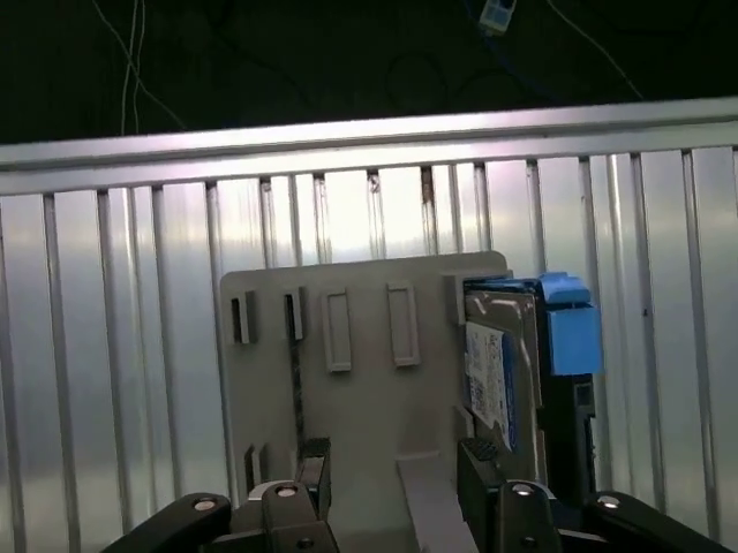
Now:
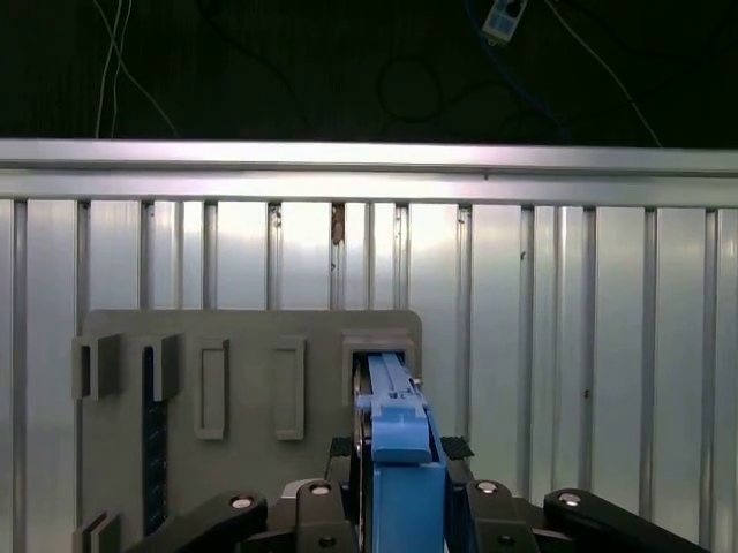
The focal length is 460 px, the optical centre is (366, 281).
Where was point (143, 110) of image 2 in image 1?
[163, 123]
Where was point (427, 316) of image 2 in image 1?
[509, 255]
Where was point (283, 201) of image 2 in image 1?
[379, 168]
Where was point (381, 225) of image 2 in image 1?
[462, 182]
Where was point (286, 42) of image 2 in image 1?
[295, 48]
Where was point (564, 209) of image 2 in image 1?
[614, 157]
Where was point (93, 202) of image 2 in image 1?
[218, 182]
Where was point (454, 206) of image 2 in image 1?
[523, 162]
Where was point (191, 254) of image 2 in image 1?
[306, 219]
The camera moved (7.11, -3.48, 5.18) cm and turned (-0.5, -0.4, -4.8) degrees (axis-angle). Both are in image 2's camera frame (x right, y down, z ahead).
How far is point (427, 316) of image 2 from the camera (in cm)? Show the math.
In image 1: (509, 255)
Lens distortion: small
With the camera's turn undone = (509, 255) rotated by (0.5, 0.4, 4.8) degrees = (514, 263)
Parallax in x = 514 - 427 = 87 px
Pixels from centre = 514 - 366 = 148 px
Depth = (focal length · move right - pixels from centre · move ahead) / parallax = (460 · 7.11 - 148 · 5.18) / 87 = (3270.6 - 766.64) / 87 = 2503.96 / 87 = 28.8 cm
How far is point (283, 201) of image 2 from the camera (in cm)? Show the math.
In image 1: (379, 168)
Lens distortion: small
With the camera's turn undone = (379, 168) rotated by (0.5, 0.4, 4.8) degrees = (392, 165)
Parallax in x = 392 - 283 = 109 px
Pixels from centre = 392 - 366 = 26 px
Depth = (focal length · move right - pixels from centre · move ahead) / parallax = (460 · 7.11 - 26 · 5.18) / 109 = (3270.6 - 134.68) / 109 = 3135.92 / 109 = 28.8 cm
